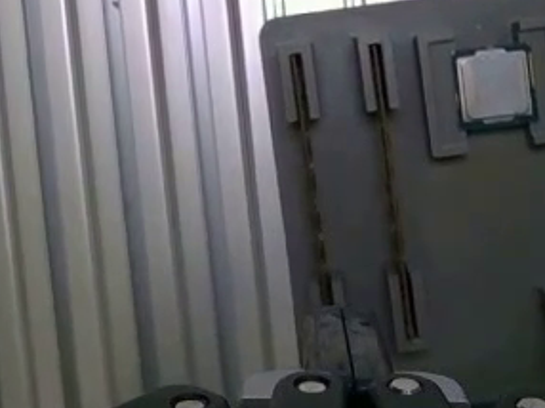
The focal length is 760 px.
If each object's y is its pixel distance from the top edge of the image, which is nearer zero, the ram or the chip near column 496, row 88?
the chip
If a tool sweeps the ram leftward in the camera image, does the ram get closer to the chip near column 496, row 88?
no
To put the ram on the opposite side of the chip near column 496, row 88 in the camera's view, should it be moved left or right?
right
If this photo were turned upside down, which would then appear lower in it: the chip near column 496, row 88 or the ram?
the chip
